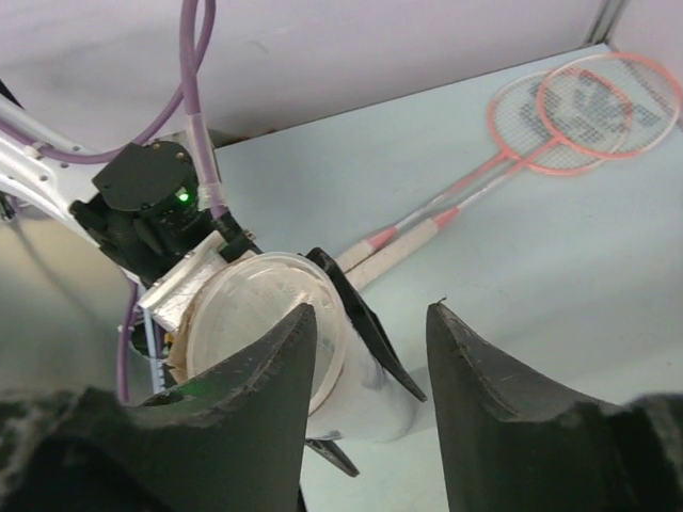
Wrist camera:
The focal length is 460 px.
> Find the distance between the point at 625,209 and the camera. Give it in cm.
62.7 cm
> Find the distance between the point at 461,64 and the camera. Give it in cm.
79.0 cm
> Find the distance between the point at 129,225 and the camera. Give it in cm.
28.8 cm
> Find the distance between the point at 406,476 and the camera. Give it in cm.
49.5 cm
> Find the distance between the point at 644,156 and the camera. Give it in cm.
66.8 cm
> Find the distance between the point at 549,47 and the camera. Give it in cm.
81.3 cm
